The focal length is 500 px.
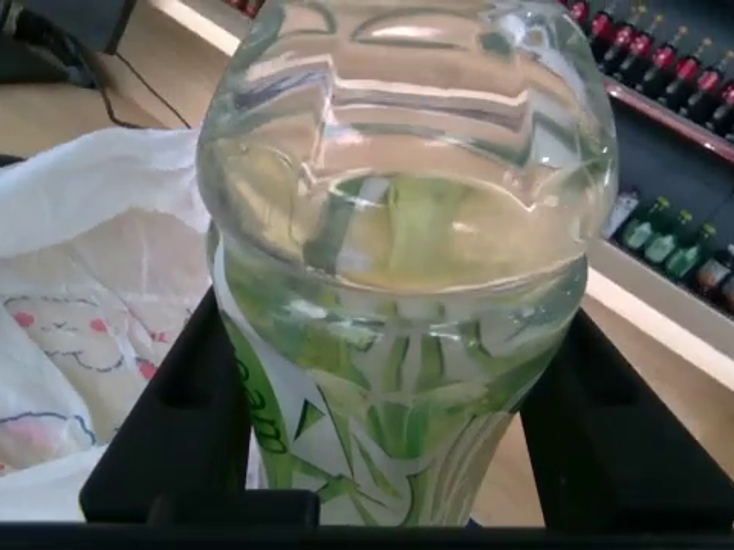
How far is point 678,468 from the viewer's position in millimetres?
70

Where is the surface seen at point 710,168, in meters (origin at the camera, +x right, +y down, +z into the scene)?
(1.104, -0.343, 1.656)

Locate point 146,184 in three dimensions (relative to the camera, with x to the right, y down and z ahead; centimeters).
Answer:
(-18.1, -7.5, 40.2)

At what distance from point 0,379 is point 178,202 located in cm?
20.3

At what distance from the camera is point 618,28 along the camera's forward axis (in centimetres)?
170.8

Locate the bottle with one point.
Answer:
(409,260)

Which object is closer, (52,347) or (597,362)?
(597,362)

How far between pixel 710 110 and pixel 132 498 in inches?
79.36

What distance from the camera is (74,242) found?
1.246ft

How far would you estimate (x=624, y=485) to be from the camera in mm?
67

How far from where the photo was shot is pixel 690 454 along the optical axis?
2.84 inches

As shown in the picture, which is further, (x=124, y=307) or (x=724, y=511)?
(x=124, y=307)

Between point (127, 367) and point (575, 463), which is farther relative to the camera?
point (127, 367)

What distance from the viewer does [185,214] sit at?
0.437 meters

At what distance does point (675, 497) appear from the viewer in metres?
0.066

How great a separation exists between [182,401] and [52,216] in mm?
330

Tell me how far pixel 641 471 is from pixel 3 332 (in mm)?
346

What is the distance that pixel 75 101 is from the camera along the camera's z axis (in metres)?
0.601
